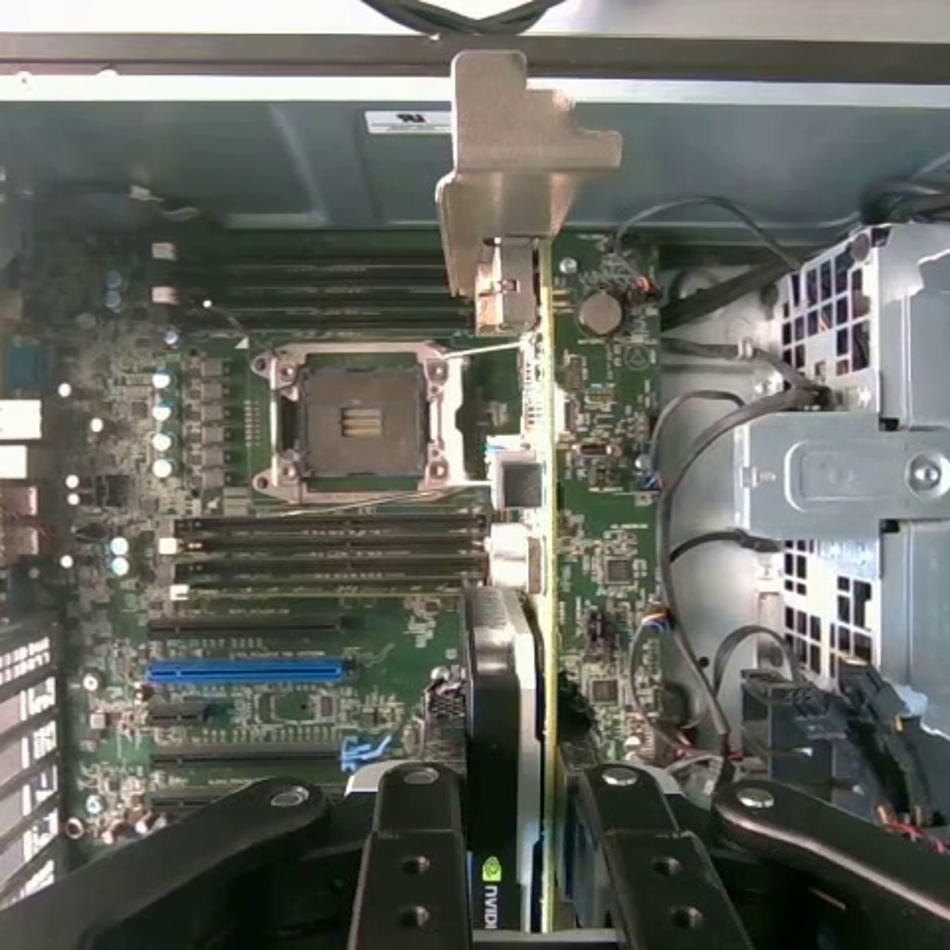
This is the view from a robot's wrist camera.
Operator: The CPU socket — how wide is it in reality? A rough figure will do.
Robot: 9 cm
Operator: how far is it the motherboard seen at column 299, row 454 to the CPU socket seen at column 365, row 430
A rough figure will do.
Robot: 3 cm
